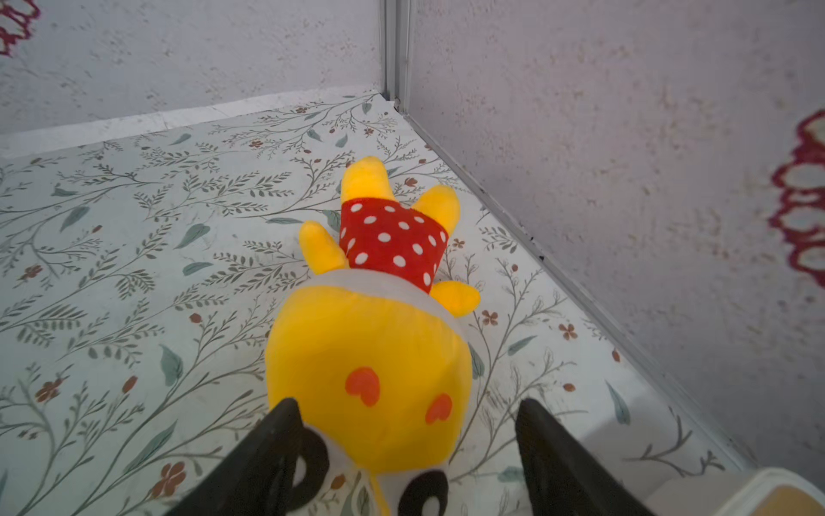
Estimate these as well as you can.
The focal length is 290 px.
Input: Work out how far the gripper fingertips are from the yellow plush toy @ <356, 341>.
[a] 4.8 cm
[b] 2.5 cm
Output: a
